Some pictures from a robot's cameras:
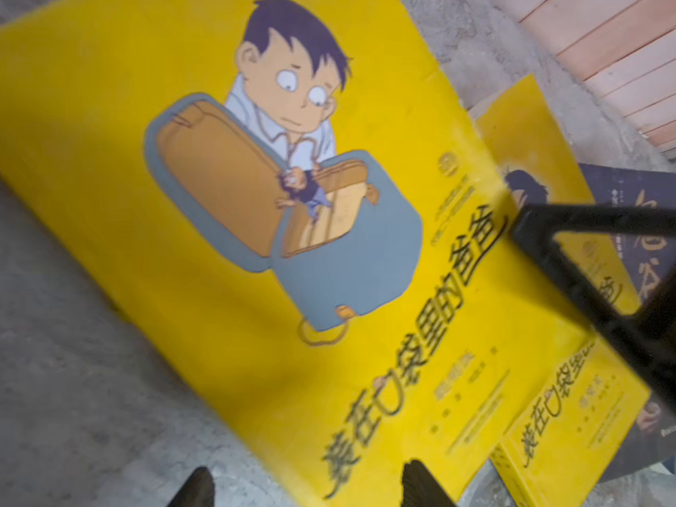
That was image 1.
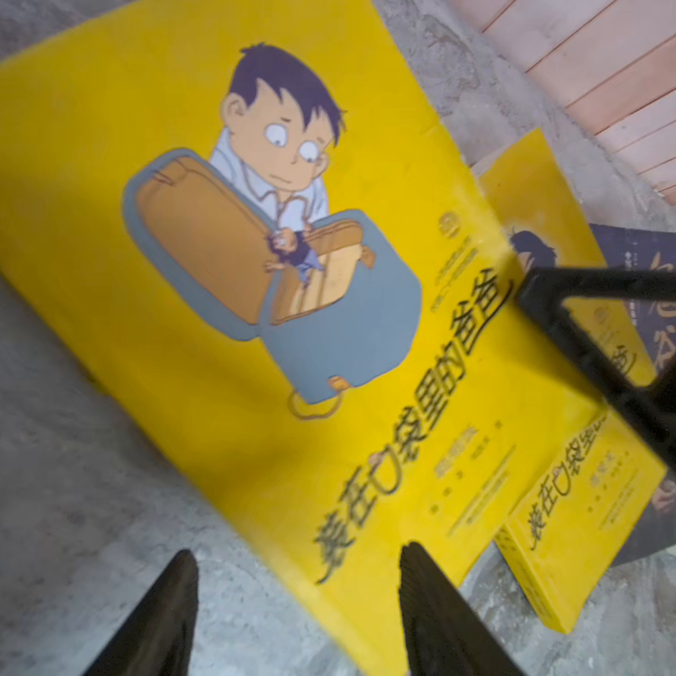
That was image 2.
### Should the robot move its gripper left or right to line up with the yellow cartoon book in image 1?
left

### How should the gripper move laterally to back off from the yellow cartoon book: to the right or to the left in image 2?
right

